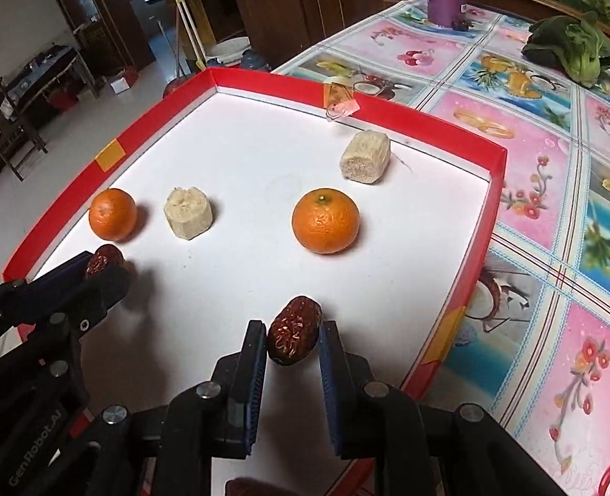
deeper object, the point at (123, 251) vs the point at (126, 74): The point at (126, 74)
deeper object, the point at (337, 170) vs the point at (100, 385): The point at (337, 170)
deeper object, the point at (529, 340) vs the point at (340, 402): The point at (529, 340)
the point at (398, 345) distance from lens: 13 cm
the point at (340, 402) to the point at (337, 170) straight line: 14 cm
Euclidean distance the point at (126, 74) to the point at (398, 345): 336 cm
